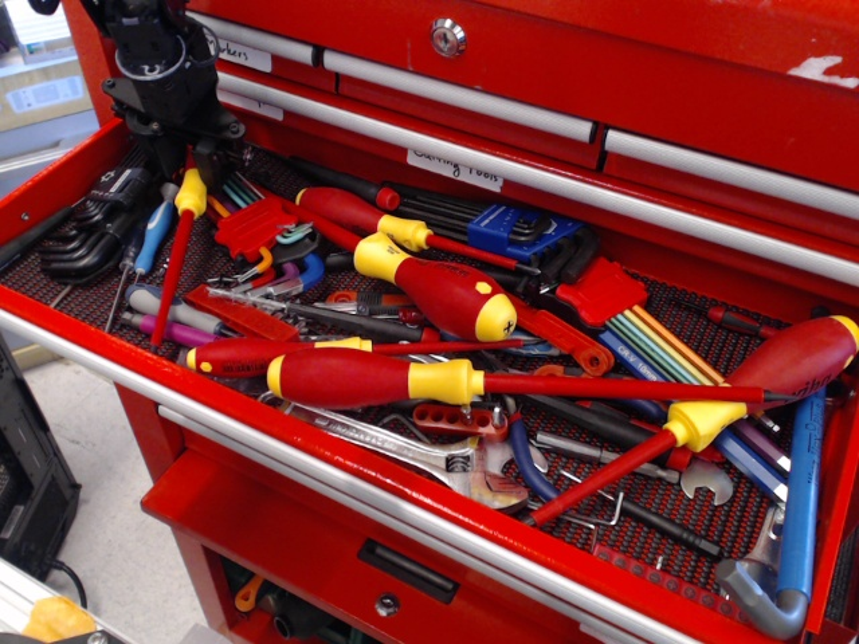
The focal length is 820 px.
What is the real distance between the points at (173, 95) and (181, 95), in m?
0.008
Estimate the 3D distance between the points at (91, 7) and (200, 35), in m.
0.069
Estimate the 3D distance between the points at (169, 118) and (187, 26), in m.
0.056
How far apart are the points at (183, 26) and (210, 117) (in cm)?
6.1
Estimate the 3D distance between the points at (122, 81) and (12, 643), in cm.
38.0
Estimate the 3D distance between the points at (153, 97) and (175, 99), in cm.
1.4
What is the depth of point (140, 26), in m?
0.447
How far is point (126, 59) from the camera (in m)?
0.466
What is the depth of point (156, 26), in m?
0.448
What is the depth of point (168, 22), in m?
0.461
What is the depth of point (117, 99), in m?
0.533
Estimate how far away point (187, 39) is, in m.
0.485
